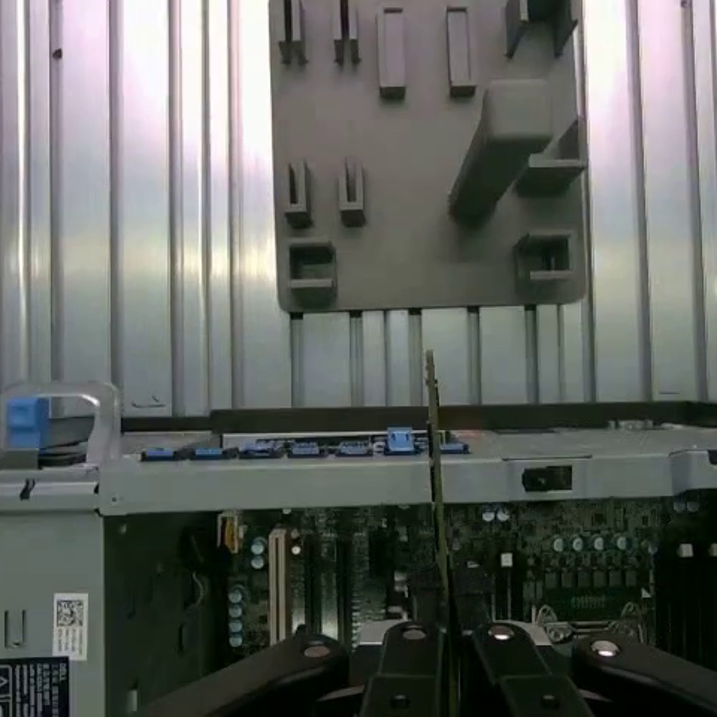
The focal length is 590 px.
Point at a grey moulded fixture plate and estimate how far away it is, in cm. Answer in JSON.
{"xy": [429, 168], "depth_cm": 39.5}
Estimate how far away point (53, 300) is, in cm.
39.1
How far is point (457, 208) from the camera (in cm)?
38.4
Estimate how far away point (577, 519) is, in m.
0.38
